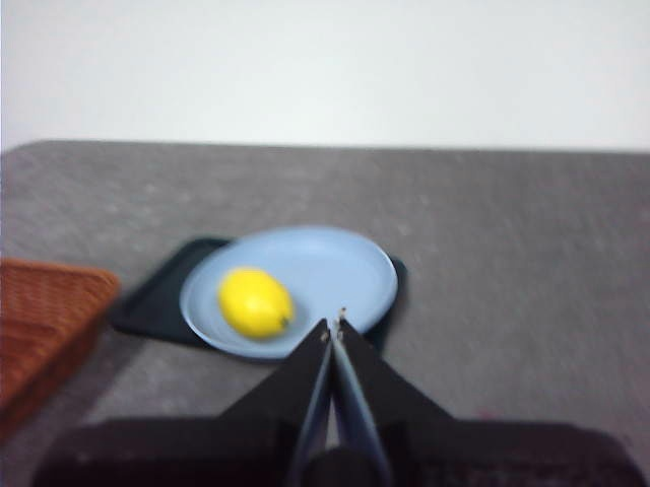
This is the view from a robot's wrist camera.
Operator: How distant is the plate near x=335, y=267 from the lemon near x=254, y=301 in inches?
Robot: 4.9
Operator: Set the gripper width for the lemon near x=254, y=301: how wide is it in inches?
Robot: 2.8
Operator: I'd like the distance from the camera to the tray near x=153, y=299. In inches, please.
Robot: 18.6
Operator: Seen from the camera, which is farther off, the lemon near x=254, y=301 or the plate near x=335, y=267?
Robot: plate
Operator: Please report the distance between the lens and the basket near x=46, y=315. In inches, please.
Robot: 17.5
